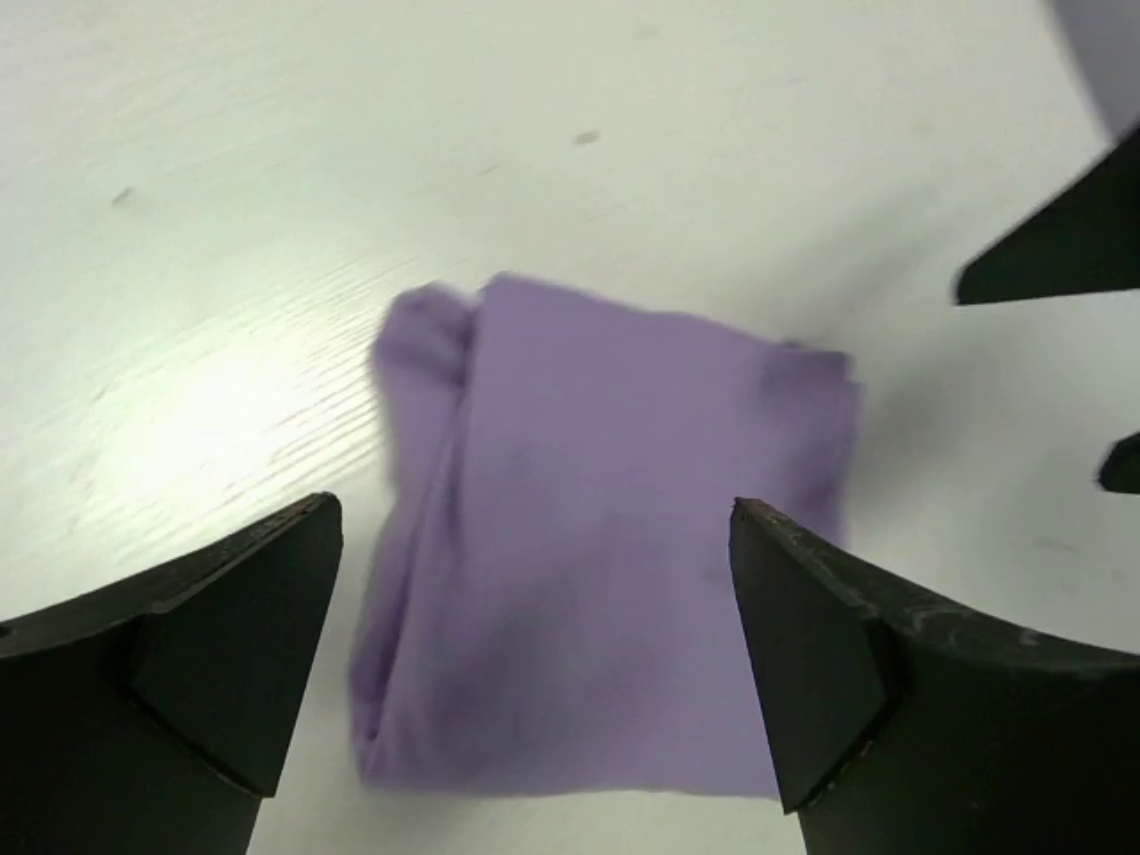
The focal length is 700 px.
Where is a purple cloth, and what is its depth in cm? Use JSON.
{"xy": [553, 649], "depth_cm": 27.9}
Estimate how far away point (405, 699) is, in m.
0.257
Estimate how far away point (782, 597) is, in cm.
11.4
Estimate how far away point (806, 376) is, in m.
0.344
